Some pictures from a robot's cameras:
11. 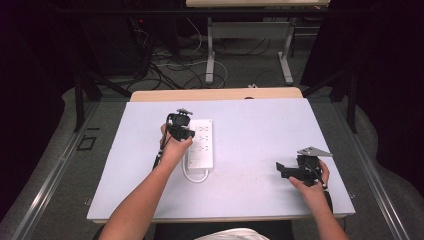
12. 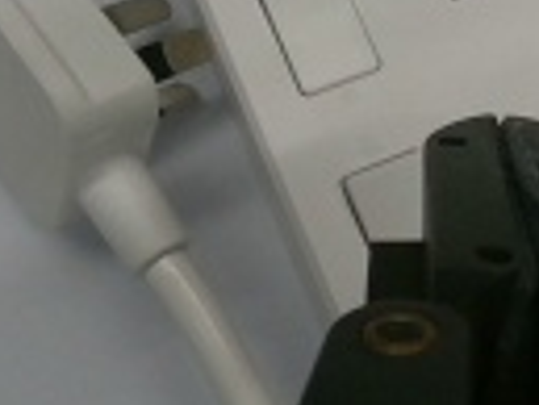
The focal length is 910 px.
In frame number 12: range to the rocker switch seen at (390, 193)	14 cm
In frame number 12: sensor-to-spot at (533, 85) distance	14 cm
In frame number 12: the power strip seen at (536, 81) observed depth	14 cm
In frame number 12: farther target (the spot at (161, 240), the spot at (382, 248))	the spot at (161, 240)
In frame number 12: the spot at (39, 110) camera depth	14 cm
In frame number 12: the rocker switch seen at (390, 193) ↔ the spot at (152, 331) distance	5 cm
